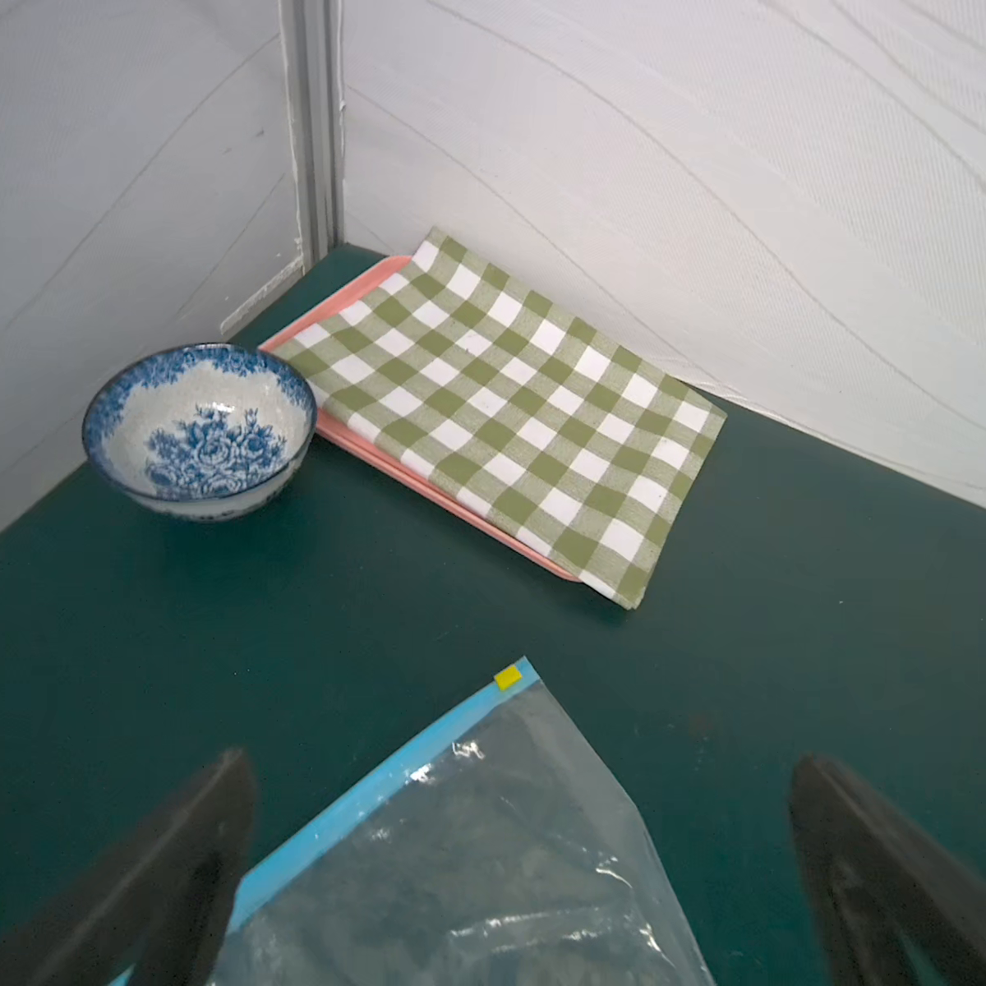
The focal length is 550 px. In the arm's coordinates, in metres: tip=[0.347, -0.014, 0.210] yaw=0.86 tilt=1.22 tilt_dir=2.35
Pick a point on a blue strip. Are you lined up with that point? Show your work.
Blue strip: pixel (375, 789)
Spot straight below the gripper: (429, 930)
Offset right in the picture: about -0.032 m
Offset up in the picture: about 0.050 m
Picture right, in the arm's axes = (cos(yaw), sin(yaw)) = (cos(0.86), sin(0.86)) = (0.652, 0.758)
Picture up, in the arm's axes = (-sin(yaw), cos(yaw)) = (-0.758, 0.652)
Move = offset right * picture right + offset up * picture up = -0.032 * (0.652, 0.758) + 0.050 * (-0.758, 0.652) = (-0.059, 0.008) m
Target = tip + move = (0.347, -0.014) + (-0.059, 0.008) = (0.288, -0.006) m
Distance to move = sqrt((-0.059)^2 + 0.008^2) = 0.060 m
Lined up (within 0.02 m)? 0.060 >= 0.02, so no
